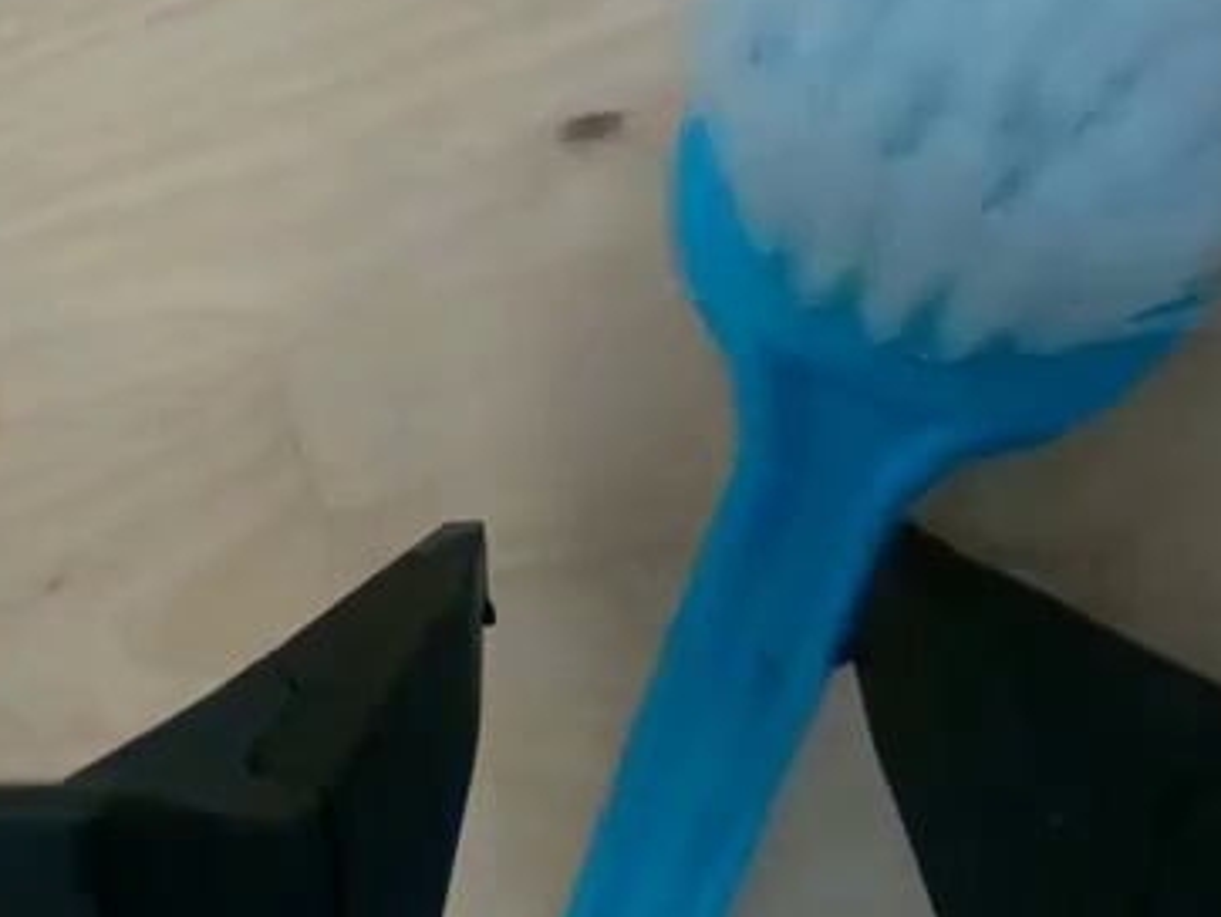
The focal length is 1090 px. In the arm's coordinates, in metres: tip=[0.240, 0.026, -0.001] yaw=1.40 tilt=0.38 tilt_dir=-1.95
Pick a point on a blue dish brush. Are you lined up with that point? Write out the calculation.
Blue dish brush: pixel (750, 608)
Spot straight below the gripper: (687, 520)
Error right in the image ≈ 0.011 m
Error up in the image ≈ 0.000 m
Image right, in the arm's axes = (cos(yaw), sin(yaw)) = (cos(1.40), sin(1.40)) = (0.170, 0.985)
Image up, in the arm's axes = (-sin(yaw), cos(yaw)) = (-0.985, 0.170)
Move = error right × image right + error up × image up = 0.011 × (0.170, 0.985) + 0.000 × (-0.985, 0.170) = (0.002, 0.011) m
New position = tip + move = (0.240, 0.026) + (0.002, 0.011) = (0.242, 0.037) m
Distance to move = √(0.002² + 0.011²) = 0.011 m
Lined up (within 0.02 m)? 0.011 < 0.02, so yes
